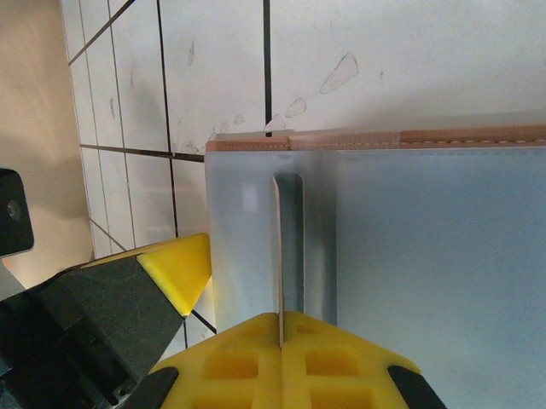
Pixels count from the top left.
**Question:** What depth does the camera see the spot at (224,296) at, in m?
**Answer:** 0.15 m from the camera.

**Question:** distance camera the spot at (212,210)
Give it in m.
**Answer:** Around 0.15 m.

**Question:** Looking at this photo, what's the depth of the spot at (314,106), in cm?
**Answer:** That's 11 cm.

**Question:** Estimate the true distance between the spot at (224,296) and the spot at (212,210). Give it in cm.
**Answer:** Close to 4 cm.

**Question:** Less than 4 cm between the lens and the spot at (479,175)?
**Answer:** nope

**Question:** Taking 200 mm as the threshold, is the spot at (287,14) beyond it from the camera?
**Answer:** nope

